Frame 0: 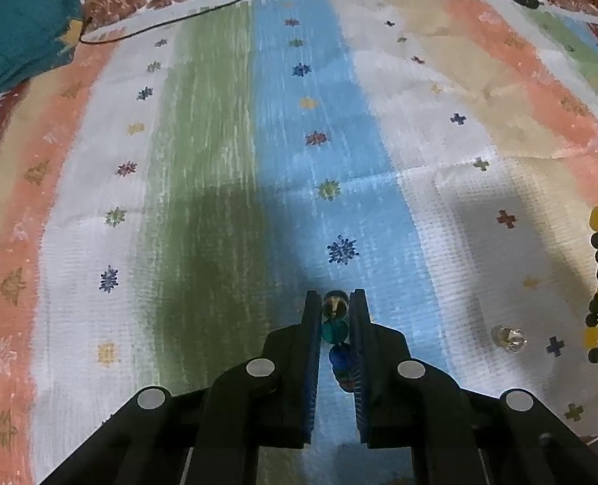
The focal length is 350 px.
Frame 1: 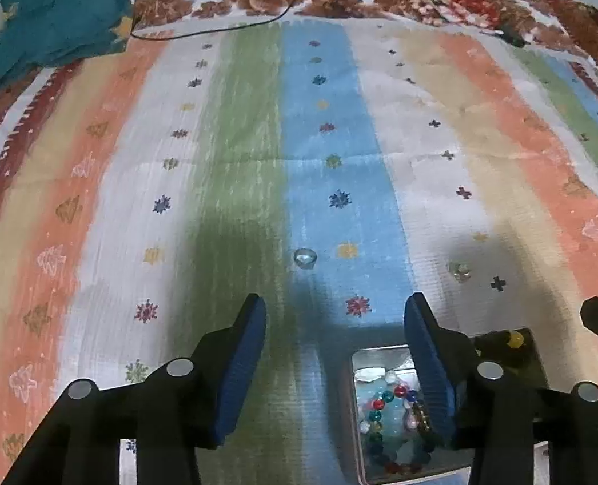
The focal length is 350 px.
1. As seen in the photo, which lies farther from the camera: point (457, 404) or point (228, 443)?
point (228, 443)
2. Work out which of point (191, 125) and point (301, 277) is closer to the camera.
point (301, 277)
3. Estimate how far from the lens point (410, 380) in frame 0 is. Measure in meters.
about 0.072m
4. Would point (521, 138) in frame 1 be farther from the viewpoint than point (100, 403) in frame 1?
yes
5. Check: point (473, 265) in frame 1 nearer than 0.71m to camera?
yes
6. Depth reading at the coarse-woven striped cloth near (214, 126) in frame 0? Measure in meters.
about 0.331m
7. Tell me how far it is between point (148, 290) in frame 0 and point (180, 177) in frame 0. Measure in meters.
about 0.108m
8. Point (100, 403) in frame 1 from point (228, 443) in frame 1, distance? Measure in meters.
about 0.192m
